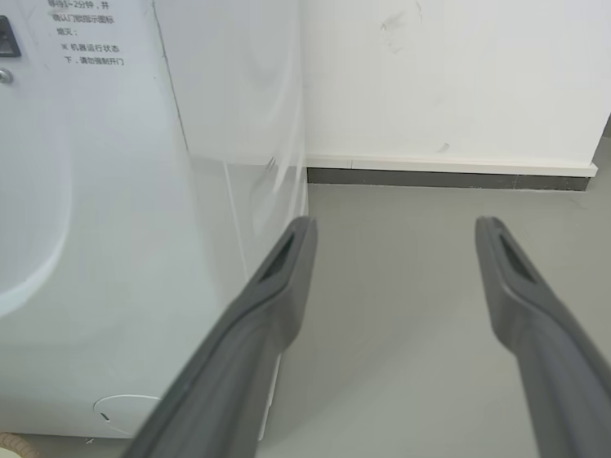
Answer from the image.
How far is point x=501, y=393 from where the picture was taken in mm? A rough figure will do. 536 mm
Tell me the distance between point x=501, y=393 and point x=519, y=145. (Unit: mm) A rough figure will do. 560 mm
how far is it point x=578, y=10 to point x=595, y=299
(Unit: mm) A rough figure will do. 546 mm
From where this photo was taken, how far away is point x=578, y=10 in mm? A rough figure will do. 649 mm
